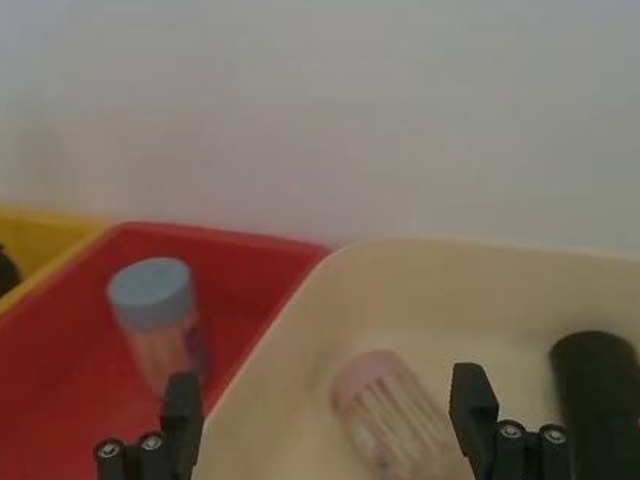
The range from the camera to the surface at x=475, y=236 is 37.2 cm.
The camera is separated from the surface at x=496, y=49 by 30.8 cm.
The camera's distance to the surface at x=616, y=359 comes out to 31.4 cm.
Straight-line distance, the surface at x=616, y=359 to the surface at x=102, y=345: 33.6 cm.
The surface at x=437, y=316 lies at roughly 39.1 cm from the camera.
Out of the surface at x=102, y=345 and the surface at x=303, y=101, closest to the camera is the surface at x=303, y=101.
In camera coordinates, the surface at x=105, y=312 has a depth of 45.1 cm.
